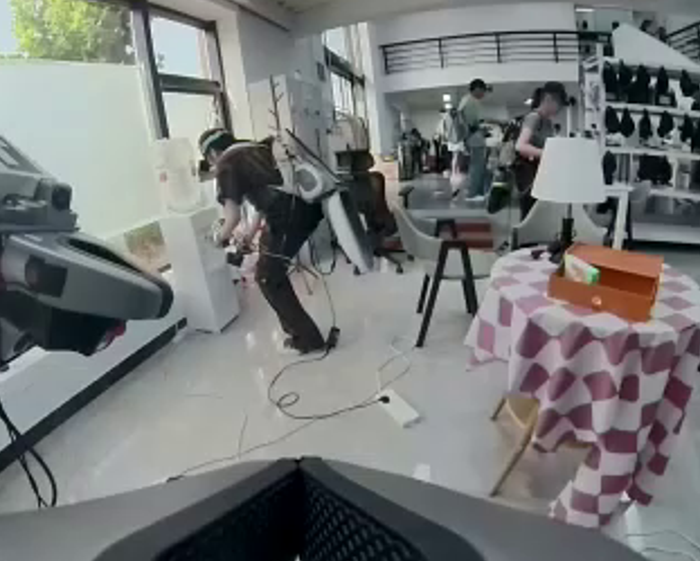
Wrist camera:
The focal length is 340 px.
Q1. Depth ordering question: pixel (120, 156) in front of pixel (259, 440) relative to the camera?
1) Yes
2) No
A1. 2

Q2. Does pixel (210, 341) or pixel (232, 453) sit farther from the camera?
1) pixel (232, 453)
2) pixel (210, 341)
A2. 2

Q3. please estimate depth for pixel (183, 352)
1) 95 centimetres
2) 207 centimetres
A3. 2

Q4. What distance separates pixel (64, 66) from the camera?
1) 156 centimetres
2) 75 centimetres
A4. 1

